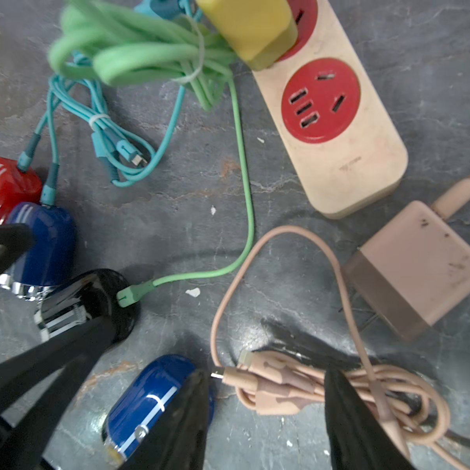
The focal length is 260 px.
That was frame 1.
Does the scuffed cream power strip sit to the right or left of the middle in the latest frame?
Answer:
Right
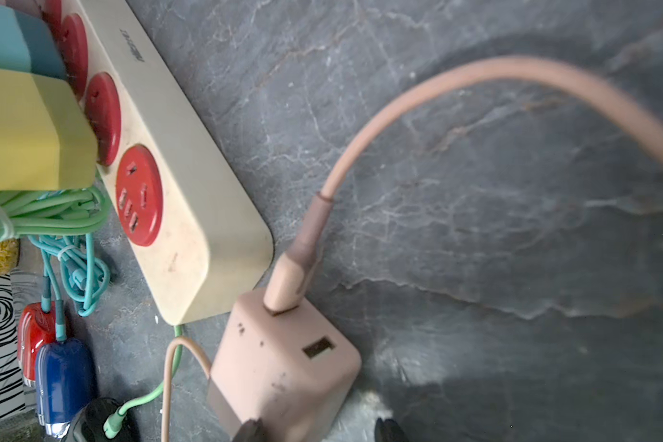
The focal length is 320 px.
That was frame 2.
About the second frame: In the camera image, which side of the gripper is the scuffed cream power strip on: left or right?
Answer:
Left
